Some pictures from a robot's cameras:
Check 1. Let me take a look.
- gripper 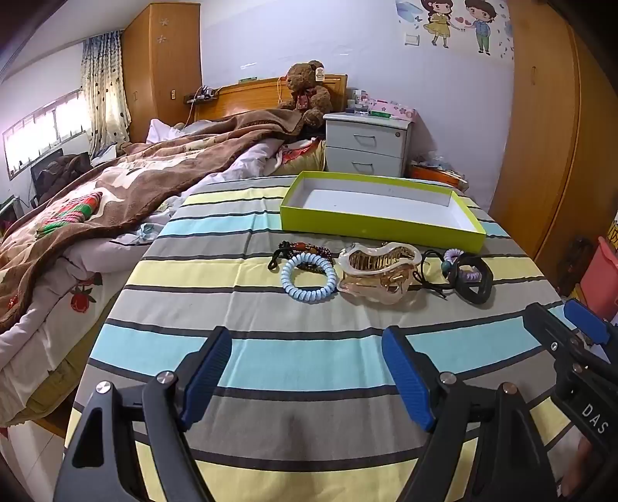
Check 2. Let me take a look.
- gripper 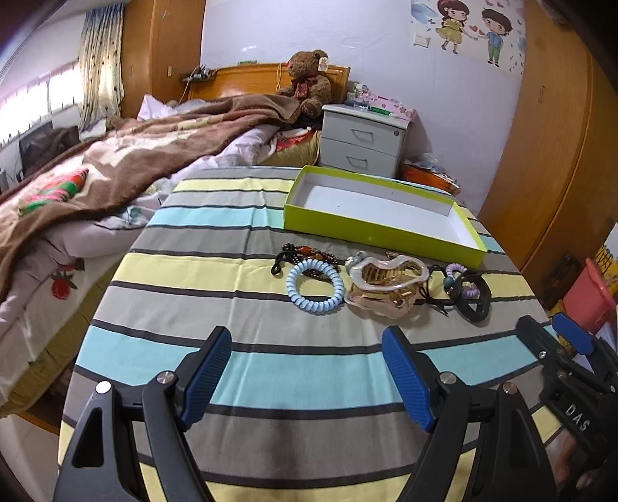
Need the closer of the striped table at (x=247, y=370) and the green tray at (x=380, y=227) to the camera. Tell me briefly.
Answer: The striped table is the nearer one.
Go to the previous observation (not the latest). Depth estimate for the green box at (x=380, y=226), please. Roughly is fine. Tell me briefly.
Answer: It's about 271 mm away.
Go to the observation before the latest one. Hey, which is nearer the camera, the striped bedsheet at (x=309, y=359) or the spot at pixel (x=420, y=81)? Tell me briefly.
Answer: The striped bedsheet at (x=309, y=359) is nearer.
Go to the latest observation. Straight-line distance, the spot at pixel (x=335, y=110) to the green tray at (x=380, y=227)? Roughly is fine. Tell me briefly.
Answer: The distance is about 930 mm.
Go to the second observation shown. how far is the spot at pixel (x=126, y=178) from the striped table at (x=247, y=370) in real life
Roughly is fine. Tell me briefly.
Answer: Straight line: 608 mm.
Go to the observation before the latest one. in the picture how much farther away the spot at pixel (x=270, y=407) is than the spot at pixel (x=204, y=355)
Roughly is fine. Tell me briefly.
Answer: The spot at pixel (x=270, y=407) is 54 mm farther back.
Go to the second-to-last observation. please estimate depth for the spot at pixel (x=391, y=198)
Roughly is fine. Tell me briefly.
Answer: The depth is 379 mm.
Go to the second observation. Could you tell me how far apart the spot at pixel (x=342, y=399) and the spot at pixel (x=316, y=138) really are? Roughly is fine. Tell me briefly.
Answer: Straight line: 1156 mm.
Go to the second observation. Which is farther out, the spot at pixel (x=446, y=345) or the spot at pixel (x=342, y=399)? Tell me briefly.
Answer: I think the spot at pixel (x=446, y=345).
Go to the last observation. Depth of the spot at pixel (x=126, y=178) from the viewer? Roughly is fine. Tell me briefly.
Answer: It's 462 mm away.
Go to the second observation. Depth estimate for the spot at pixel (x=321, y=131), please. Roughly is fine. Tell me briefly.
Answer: That's 1046 mm.
